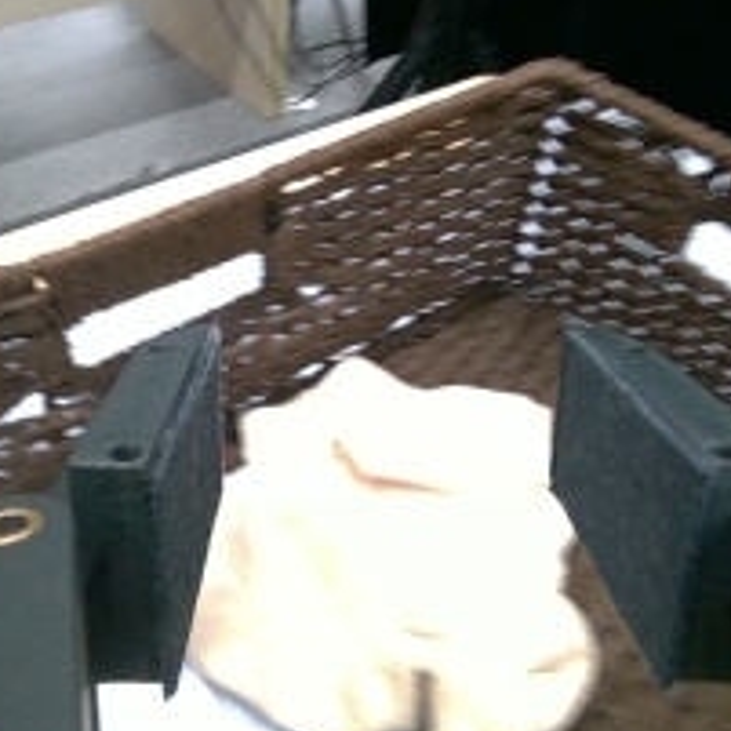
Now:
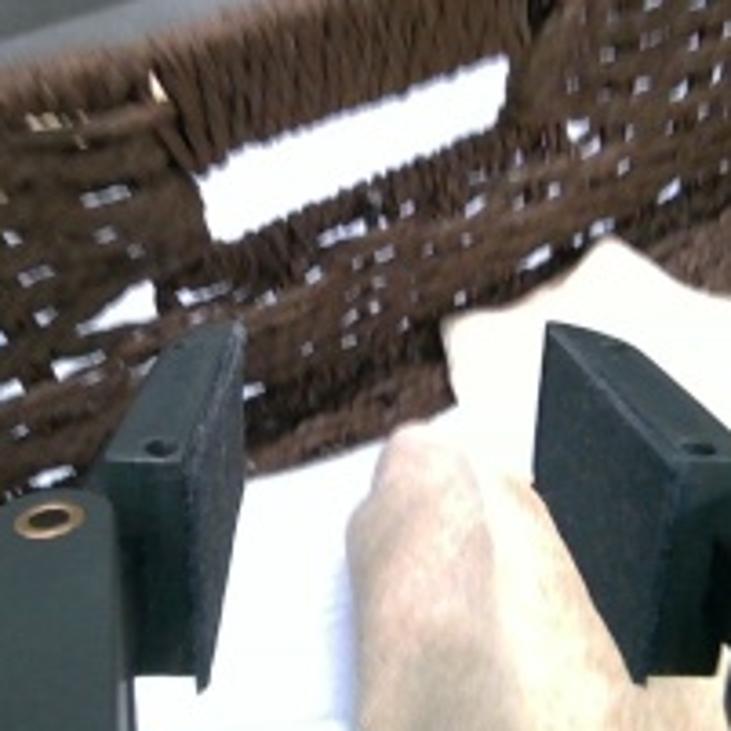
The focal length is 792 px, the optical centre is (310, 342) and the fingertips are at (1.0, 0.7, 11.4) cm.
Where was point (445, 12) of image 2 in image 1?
[209, 233]
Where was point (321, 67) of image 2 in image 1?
[136, 267]
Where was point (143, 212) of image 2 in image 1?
[34, 351]
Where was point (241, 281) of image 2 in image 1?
[98, 391]
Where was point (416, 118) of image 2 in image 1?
[200, 289]
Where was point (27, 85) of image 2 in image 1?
out of view
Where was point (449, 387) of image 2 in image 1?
[242, 456]
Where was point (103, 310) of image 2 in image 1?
[9, 411]
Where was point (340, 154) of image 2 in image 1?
[155, 312]
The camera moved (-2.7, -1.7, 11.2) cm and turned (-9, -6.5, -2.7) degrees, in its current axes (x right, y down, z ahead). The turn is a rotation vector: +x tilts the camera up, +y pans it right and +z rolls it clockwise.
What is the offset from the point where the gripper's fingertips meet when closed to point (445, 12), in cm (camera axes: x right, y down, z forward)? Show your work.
Same point in image 1: (209, 233)
Lens distortion: small
Corrected for the turn = (209, 233) rotated by (9, 6.5, 2.7) degrees = (306, 101)
Disparity in x = 306 - 445 = -139 px
Pixels from centre = 306 - 310 = -4 px
Depth = (focal length * move right - pixels from centre * move ahead) / disparity = (792 * (-2.7) - (-4) * 11.2) / (-139) = (-2138.4 - (-44.8)) / (-139) = -2093.6 / (-139) = 15.1 cm
Right of the camera = (x - centre x) * depth / focal length = (445 - 310) * 15.1 / 792 = 2.6 cm
Down from the camera = (y - centre y) * depth / focal length = (12 - 342) * 15.1 / 792 = -6.3 cm
From the fingertips = (right, down, depth) - fingertips = (2.6, -6.3, 15.1) - (1.0, 0.7, 11.4) = (1.6, -7.0, 3.7) cm
Between the fingers? no
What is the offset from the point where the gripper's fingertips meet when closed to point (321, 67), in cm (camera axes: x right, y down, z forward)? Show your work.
Same point in image 1: (136, 267)
Lens distortion: small
Corrected for the turn = (136, 267) rotated by (9, 6.5, 2.7) degrees = (232, 135)
Disparity in x = 232 - 321 = -89 px
Pixels from centre = 232 - 310 = -78 px
Depth = (focal length * move right - pixels from centre * move ahead) / disparity = (792 * (-2.7) - (-78) * 11.2) / (-89) = (-2138.4 - (-873.6)) / (-89) = -1264.8 / (-89) = 14.2 cm
Right of the camera = (x - centre x) * depth / focal length = (321 - 310) * 14.2 / 792 = 0.2 cm
Down from the camera = (y - centre y) * depth / focal length = (67 - 342) * 14.2 / 792 = -4.9 cm
From the fingertips = (right, down, depth) - fingertips = (0.2, -4.9, 14.2) - (1.0, 0.7, 11.4) = (-0.8, -5.6, 2.8) cm
Between the fingers? no
